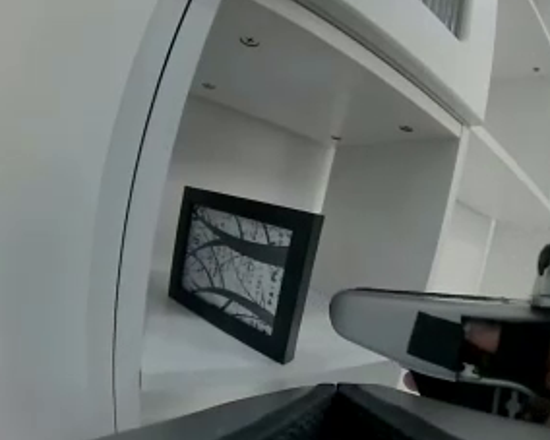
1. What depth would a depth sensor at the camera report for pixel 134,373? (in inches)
6.2 inches
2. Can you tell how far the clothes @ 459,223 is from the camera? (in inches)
not in view
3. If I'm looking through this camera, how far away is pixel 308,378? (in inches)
7.9 inches
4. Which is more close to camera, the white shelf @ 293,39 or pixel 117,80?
pixel 117,80
